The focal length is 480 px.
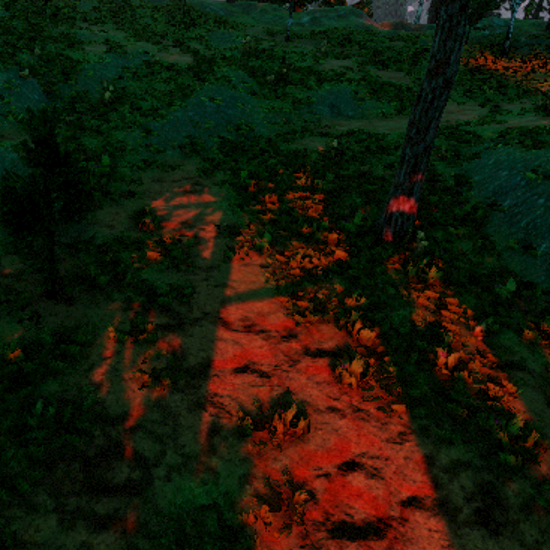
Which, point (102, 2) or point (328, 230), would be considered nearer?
point (328, 230)

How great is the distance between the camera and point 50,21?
21245 millimetres

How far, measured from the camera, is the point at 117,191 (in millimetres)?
12666

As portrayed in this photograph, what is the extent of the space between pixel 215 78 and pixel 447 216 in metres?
10.6

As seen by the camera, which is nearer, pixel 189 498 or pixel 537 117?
pixel 189 498

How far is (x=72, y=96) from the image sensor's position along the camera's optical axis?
16597 mm

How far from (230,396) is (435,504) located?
3.00 m

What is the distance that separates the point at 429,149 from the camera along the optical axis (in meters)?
10.9

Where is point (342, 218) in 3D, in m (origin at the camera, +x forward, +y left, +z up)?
(12.74, -1.66, 1.54)

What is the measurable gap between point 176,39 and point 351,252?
67.2ft

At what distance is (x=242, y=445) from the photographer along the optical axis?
280 inches

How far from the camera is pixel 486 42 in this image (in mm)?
32086

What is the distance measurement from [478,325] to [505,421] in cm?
221

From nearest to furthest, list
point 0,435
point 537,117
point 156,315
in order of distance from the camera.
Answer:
1. point 0,435
2. point 156,315
3. point 537,117

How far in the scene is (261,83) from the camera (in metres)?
19.9

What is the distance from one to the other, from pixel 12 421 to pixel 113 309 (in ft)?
9.17

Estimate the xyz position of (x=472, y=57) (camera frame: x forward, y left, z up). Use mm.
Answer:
(28539, -11265, 12733)

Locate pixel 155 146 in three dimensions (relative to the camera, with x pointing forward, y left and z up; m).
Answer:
(15.19, 4.01, 4.32)

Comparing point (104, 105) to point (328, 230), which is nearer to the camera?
point (328, 230)

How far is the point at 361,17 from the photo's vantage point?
37789mm

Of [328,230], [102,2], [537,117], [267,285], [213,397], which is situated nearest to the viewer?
[213,397]

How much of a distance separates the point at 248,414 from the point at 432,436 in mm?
2716

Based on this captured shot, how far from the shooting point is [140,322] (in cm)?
857
